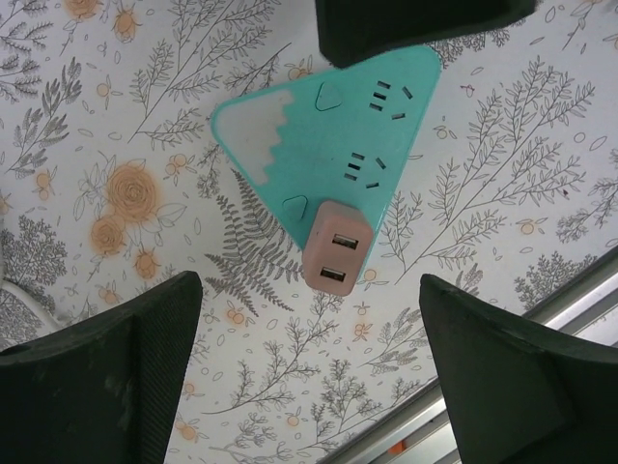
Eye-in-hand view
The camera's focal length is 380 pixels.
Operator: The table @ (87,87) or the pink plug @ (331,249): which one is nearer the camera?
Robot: The pink plug is closer to the camera.
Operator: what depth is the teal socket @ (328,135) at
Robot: Its depth is about 21.9 centimeters.
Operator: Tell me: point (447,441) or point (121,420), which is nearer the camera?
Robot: Closer: point (121,420)
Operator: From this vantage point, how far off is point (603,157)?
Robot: I'd estimate 23.1 centimeters.
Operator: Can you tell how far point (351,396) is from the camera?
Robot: Looks like 28.9 centimeters.
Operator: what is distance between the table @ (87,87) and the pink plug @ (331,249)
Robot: 22.9 centimeters
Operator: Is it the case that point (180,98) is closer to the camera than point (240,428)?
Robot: yes
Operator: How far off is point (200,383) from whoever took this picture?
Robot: The camera is 30.9 centimeters from point (200,383).
